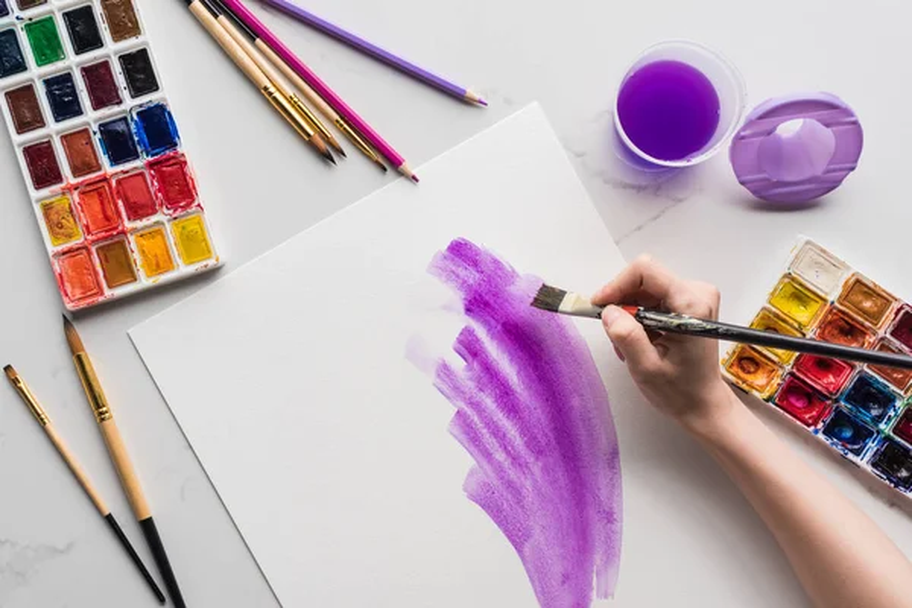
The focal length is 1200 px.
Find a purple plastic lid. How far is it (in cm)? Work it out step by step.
Location: (797, 148)
Endpoints: (734, 169), (861, 125)
Span in pixels = √((861 − 734)² + (169 − 125)²) = 134 px
Real span ≈ 7.6 cm
Depth = focal length × real span ÷ span in pixels = 1200 × 7.6 ÷ 134 = 68.1 cm
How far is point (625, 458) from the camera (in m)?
0.70
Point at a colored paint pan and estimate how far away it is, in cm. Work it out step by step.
Location: (78, 277)
Endpoints: (70, 251), (84, 301)
Span in pixels = √((84 − 70)² + (301 − 251)²) = 52 px
Real span ≈ 3.0 cm
Depth = focal length × real span ÷ span in pixels = 1200 × 3.0 ÷ 52 = 69.2 cm
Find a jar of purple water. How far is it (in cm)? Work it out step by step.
Location: (678, 105)
Endpoints: (625, 151), (730, 63)
Span in pixels = √((730 − 625)² + (151 − 63)²) = 137 px
Real span ≈ 7.9 cm
Depth = focal length × real span ÷ span in pixels = 1200 × 7.9 ÷ 137 = 69.2 cm
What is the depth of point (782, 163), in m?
0.69
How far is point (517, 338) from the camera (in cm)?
69.5
